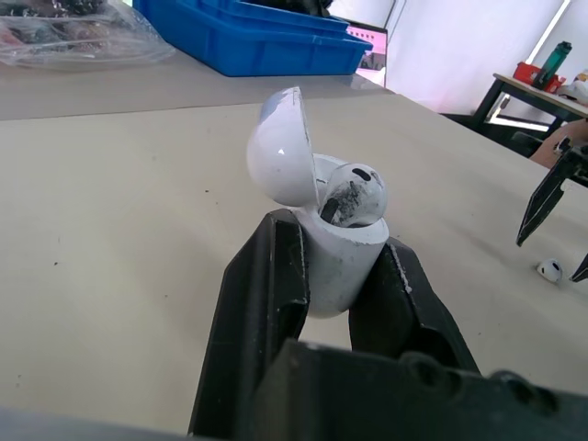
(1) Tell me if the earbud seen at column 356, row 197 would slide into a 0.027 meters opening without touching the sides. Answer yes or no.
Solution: Yes
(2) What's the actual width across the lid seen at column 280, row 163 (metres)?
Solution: 0.013 meters
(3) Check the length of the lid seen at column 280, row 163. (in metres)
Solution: 0.024 meters.
